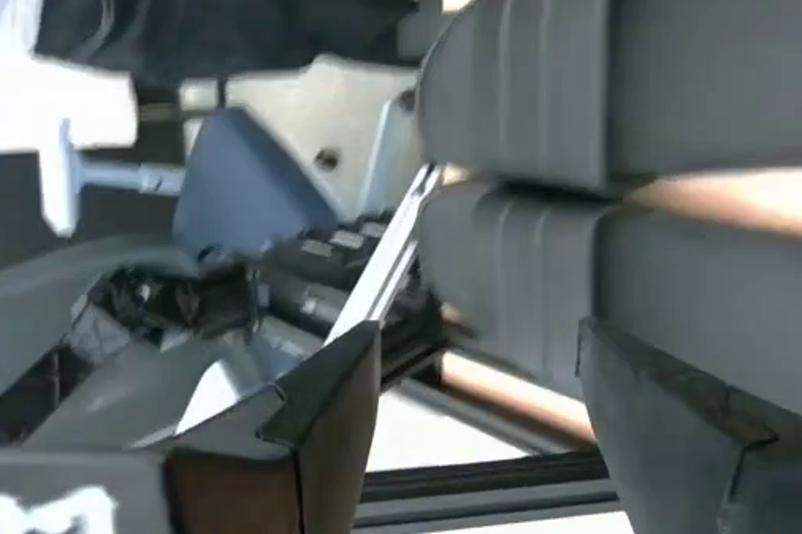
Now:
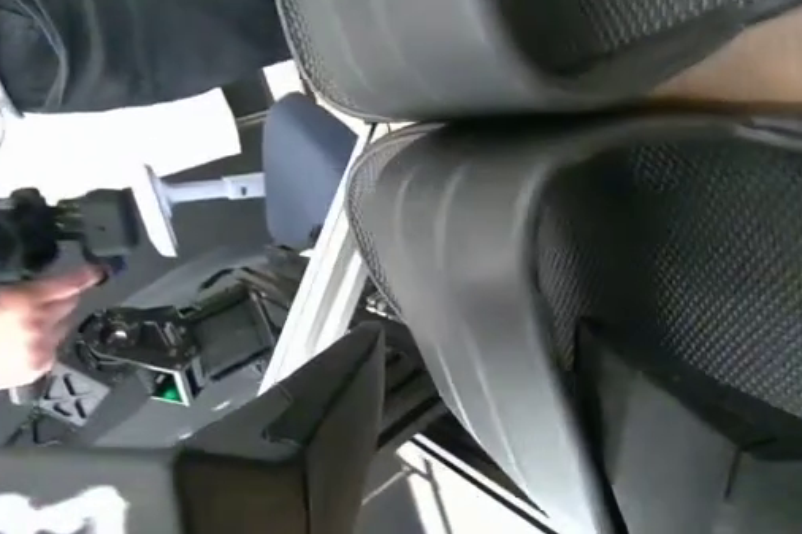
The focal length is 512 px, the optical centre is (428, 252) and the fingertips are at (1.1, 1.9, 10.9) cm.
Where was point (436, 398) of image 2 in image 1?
[436, 348]
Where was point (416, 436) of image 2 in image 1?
[404, 380]
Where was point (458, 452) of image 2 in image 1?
[441, 388]
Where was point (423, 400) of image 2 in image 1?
[423, 350]
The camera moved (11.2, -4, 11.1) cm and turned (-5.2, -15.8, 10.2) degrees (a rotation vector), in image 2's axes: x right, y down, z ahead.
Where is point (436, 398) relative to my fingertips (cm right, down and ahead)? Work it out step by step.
Match in image 1: (436, 348)
Lens distortion: small
With the camera's turn undone = (436, 348) rotated by (5.2, 15.8, -10.2) degrees = (594, 288)
Disparity in x = 594 − 436 = 158 px
Pixels from centre = 594 − 428 = 166 px
Depth = (focal length × move right − pixels from centre × move ahead) / disparity = (512 × 11.2 − 166 × 11.1) / 158 = (5734.4 − 1842.6) / 158 = 3891.8 / 158 = 24.6 cm
Right of the camera = (x − centre x) × depth / focal length = (436 − 428) × 24.6 / 512 = 0.4 cm
Down from the camera = (y − centre y) × depth / focal length = (398 − 252) × 24.6 / 512 = 7.0 cm
Offset = (right, down, depth) − fingertips = (0.4, 7.0, 24.6) − (1.1, 1.9, 10.9) = (-0.7, 5.1, 13.7) cm
If I closed now, would that point be between the fingertips? no
